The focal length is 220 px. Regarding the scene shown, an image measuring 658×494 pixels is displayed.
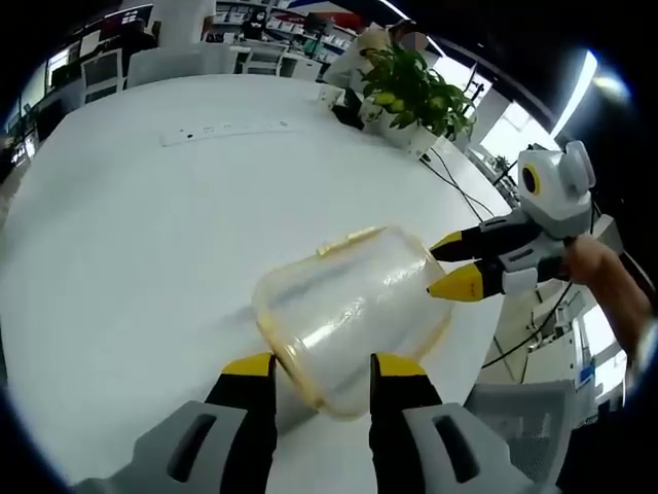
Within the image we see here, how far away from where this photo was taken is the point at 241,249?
214 mm

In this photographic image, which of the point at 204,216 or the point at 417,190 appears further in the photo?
the point at 417,190

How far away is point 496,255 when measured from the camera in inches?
5.50

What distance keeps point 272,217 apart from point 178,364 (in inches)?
7.49

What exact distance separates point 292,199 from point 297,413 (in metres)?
0.25

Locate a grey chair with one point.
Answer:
(524, 412)

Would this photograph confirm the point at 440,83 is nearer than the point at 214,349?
No

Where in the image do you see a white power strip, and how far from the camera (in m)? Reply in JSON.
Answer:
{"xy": [226, 131], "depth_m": 0.328}

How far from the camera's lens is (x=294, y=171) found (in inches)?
12.70

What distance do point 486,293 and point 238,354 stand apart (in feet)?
0.68

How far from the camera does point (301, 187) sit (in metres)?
0.31

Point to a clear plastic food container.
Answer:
[351,309]

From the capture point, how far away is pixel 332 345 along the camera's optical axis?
12.8 centimetres

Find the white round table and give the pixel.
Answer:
(135,236)

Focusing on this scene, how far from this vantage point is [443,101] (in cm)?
42.4

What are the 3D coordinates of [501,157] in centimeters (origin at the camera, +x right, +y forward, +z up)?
(281.0, 238.5, 154.4)

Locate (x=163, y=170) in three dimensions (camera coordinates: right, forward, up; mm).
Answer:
(-229, 227, 118)

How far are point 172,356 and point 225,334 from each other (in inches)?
2.12

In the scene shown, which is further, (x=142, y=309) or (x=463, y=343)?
(x=463, y=343)

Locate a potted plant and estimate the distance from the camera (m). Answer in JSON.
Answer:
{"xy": [415, 93], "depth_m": 0.447}

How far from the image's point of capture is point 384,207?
360 millimetres

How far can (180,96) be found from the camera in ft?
1.22
